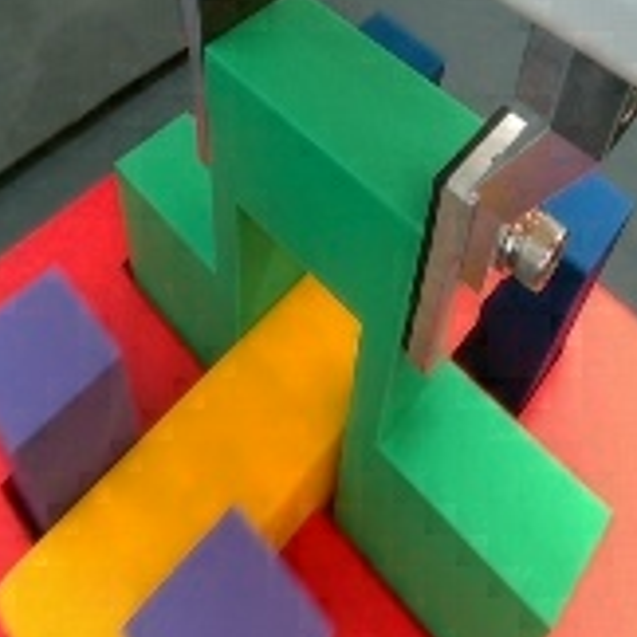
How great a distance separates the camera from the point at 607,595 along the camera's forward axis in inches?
7.38

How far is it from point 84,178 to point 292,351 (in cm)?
19.6

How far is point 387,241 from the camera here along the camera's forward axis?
12.2cm

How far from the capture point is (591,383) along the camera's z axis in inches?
8.86

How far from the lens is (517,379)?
205mm

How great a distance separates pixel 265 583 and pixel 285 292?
0.086 m

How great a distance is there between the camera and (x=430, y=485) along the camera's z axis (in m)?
0.152

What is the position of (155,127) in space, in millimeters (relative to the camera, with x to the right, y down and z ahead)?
(-93, -82, 351)

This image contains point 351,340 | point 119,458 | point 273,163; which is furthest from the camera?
point 351,340

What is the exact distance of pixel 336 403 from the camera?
0.177 metres

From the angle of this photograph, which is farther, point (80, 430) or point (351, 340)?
point (351, 340)

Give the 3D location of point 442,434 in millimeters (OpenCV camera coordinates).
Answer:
(32, 23, 160)

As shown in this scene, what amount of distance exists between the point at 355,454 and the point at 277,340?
0.124 ft

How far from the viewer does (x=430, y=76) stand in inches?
8.29

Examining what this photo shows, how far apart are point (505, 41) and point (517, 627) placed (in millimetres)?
347

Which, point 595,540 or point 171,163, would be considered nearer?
point 595,540

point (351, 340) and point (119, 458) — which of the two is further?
point (351, 340)

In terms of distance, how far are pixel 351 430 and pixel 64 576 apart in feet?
0.251

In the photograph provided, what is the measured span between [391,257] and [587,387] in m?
0.133

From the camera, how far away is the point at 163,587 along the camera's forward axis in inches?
4.76

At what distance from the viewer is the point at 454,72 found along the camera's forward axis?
400 mm

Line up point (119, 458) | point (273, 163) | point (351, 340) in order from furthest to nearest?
point (351, 340) > point (119, 458) > point (273, 163)

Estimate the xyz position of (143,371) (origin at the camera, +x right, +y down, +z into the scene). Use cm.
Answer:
(-6.0, 1.4, 20.8)
